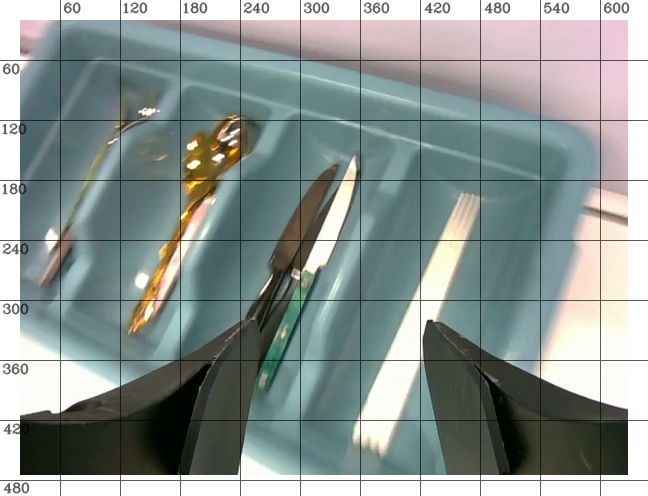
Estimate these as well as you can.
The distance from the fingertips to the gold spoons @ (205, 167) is 32 cm.
